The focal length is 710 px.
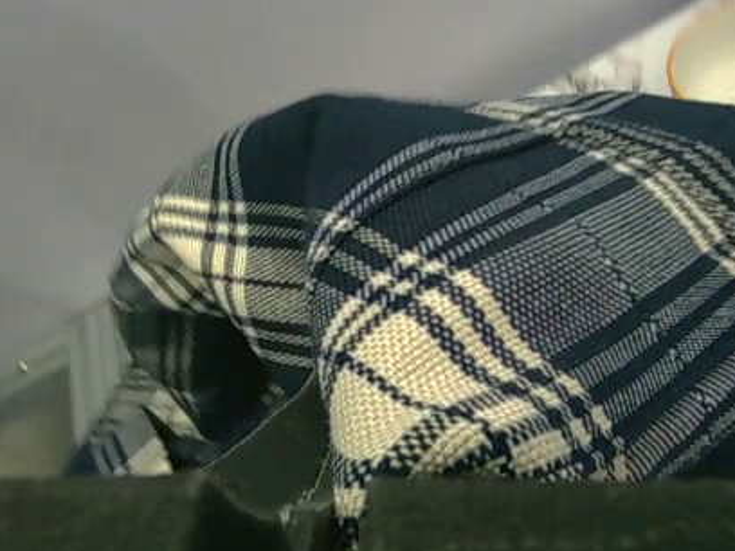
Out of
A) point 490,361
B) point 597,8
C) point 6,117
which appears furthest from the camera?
point 597,8

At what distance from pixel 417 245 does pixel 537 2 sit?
19.62 inches

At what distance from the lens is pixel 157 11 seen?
43.7 cm

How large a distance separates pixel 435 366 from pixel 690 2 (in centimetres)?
60.4

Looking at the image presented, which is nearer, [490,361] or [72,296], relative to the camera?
[490,361]

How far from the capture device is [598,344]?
0.08 metres

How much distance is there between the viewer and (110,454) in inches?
10.97

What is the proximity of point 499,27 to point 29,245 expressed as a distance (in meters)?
0.39

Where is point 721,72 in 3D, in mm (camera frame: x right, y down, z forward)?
(238, -136, 457)

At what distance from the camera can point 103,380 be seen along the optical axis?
552mm

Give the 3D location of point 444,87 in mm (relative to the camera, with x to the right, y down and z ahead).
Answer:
(60, -148, 551)

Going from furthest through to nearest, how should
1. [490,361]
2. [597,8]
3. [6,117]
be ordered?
[597,8]
[6,117]
[490,361]

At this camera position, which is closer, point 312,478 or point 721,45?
point 312,478

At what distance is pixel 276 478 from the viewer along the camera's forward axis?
0.259 ft

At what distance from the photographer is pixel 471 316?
78 mm

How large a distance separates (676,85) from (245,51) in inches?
11.30

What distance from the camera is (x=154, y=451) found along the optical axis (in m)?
0.27

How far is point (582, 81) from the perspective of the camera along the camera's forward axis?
535mm

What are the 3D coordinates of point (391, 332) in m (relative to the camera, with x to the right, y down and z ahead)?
(0.003, 0.006, 0.078)

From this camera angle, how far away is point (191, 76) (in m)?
0.48

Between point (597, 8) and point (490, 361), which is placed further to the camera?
point (597, 8)

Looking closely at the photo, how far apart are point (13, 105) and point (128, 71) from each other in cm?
7.4

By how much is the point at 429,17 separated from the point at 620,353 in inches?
18.23
